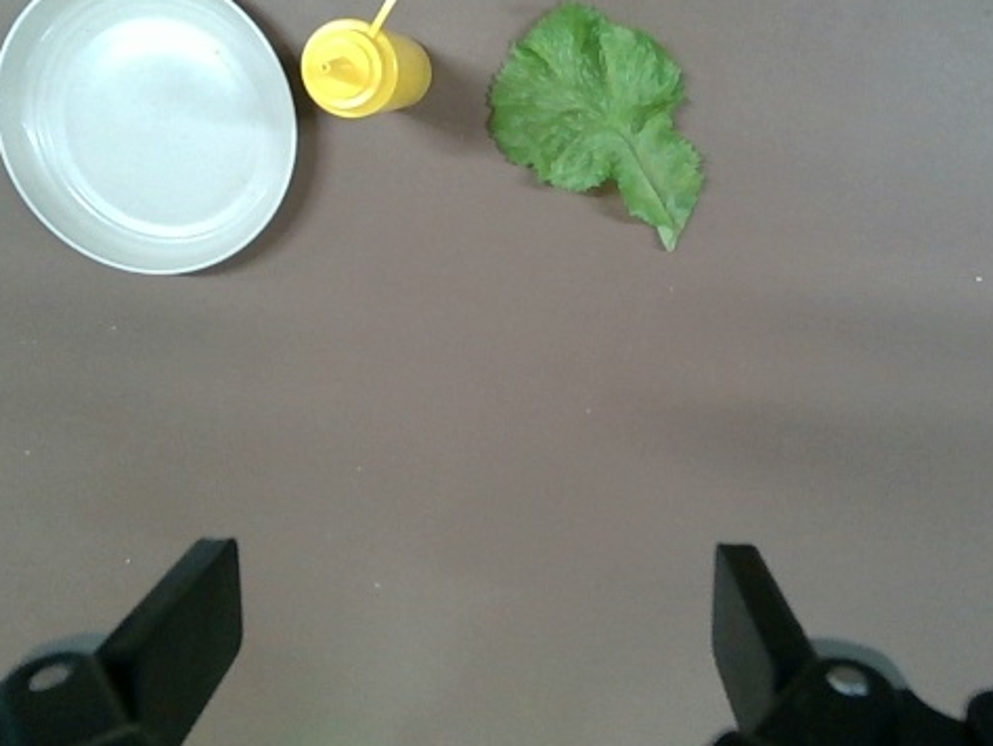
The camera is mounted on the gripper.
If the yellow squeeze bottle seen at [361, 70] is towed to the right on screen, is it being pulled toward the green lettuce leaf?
Yes
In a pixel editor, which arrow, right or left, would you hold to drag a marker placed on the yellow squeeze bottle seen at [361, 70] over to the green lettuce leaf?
Right
